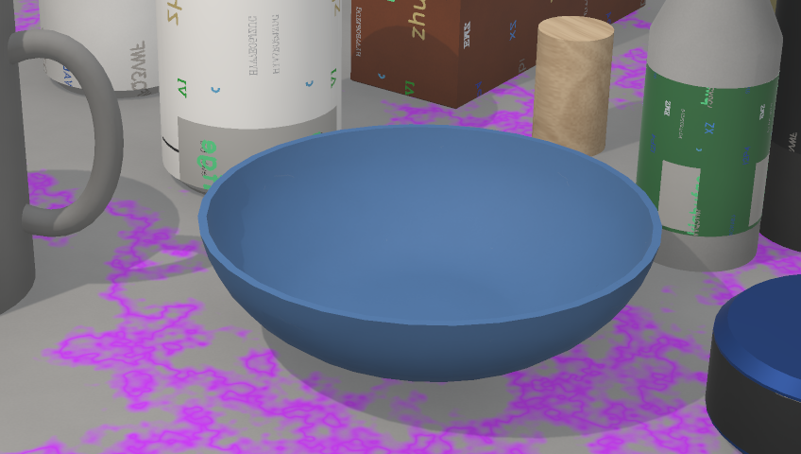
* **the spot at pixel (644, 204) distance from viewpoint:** 599 mm
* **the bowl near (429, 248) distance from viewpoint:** 648 mm
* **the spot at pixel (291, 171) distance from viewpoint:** 641 mm
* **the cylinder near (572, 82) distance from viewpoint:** 729 mm
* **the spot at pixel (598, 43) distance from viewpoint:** 724 mm
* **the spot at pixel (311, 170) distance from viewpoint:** 646 mm
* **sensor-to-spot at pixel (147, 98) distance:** 797 mm
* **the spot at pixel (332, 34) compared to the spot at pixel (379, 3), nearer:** the spot at pixel (332, 34)
